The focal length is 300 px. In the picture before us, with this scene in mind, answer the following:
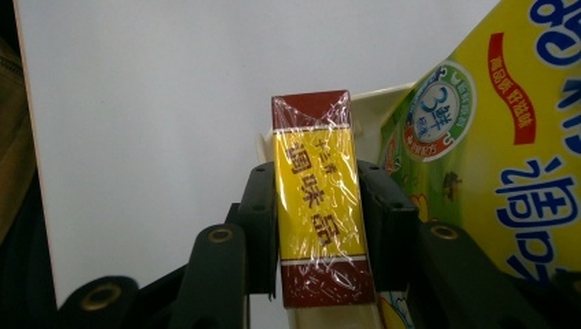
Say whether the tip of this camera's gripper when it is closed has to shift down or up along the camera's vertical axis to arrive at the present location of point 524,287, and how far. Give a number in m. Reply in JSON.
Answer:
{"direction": "down", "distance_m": 0.018}

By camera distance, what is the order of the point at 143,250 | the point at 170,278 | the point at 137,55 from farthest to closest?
the point at 137,55, the point at 143,250, the point at 170,278

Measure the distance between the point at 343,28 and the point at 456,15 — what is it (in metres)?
0.092

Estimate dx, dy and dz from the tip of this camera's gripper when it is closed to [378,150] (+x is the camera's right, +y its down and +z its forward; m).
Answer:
(0.051, -0.016, 0.090)

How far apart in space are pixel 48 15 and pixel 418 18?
0.929 ft

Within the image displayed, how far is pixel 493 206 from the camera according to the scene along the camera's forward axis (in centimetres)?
8.8

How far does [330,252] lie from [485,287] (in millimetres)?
39

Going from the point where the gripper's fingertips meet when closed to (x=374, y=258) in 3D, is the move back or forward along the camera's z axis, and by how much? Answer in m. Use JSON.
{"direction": "back", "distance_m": 0.034}

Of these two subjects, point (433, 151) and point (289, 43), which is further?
point (289, 43)

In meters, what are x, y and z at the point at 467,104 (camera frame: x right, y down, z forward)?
(0.064, -0.022, 0.107)

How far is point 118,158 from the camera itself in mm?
209

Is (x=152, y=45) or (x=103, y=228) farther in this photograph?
(x=152, y=45)

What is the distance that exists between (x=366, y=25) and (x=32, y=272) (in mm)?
334

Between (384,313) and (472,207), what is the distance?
0.061 metres

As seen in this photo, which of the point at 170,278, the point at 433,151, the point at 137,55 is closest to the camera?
the point at 170,278

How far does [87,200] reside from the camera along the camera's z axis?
0.204 m

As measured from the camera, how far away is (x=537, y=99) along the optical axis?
8.2cm

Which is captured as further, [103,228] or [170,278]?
[103,228]

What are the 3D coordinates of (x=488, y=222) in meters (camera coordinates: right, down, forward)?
(0.059, 0.017, 0.088)

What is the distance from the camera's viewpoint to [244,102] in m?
0.218

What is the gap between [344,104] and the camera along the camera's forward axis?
0.095 meters

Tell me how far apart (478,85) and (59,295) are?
26.2 centimetres

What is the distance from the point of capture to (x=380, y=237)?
0.076m

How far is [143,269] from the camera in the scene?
19.9 cm

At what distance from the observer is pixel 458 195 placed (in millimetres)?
102

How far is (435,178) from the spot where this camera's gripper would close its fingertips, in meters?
0.048

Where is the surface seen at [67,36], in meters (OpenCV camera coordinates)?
(-0.166, -0.096, 0.222)
